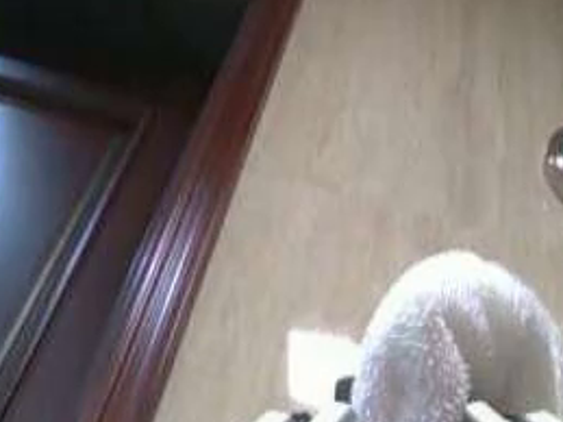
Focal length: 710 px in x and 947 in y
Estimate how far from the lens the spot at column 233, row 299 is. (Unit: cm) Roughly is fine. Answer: 74cm
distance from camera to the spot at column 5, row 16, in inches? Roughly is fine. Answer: 46in
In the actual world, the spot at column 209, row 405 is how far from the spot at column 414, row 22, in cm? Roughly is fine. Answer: 57cm
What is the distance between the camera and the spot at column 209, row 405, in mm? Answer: 668mm
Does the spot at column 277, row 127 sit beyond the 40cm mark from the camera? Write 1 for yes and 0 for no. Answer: 1
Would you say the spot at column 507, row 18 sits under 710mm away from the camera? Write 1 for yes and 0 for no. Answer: 0
